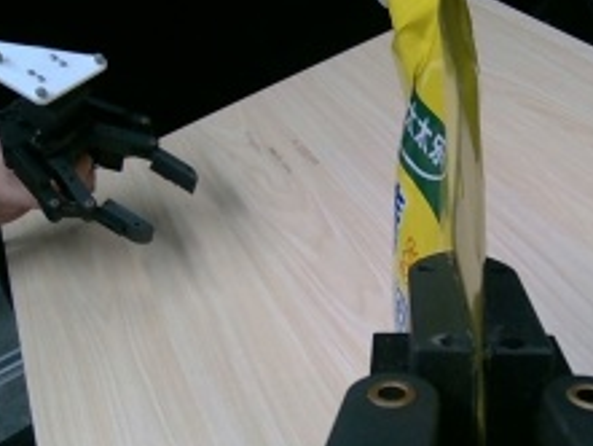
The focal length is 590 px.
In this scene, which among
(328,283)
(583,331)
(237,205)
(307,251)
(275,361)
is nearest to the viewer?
(583,331)

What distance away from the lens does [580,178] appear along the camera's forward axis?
0.45 meters

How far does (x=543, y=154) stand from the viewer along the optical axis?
0.48 meters

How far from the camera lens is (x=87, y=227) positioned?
1.958ft

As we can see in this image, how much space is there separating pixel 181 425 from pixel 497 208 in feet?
0.94

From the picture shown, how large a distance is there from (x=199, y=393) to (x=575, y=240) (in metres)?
0.29

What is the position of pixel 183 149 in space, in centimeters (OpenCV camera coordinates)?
(-11.4, -7.7, 64.7)

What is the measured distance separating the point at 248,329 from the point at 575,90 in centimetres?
37.6

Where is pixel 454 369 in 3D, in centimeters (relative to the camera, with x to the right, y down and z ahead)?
(2.0, 1.9, 7.3)

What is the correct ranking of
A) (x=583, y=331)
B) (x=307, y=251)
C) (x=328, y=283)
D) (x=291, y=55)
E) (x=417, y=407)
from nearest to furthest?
(x=417, y=407) → (x=583, y=331) → (x=328, y=283) → (x=307, y=251) → (x=291, y=55)

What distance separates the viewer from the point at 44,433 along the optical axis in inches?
17.08

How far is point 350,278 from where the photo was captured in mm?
448

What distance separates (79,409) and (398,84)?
424 millimetres

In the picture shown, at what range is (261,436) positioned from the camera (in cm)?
37.7

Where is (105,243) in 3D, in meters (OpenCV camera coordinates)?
(-0.170, 0.019, 0.570)

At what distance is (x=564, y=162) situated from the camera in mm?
467

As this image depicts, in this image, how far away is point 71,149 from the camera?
49.3 cm

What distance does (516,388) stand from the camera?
0.238 feet

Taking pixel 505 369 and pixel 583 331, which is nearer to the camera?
pixel 505 369

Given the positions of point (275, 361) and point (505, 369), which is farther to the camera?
point (275, 361)

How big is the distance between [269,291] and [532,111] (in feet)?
0.97

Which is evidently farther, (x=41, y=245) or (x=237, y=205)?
(x=41, y=245)

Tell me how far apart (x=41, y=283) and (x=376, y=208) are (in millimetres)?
303
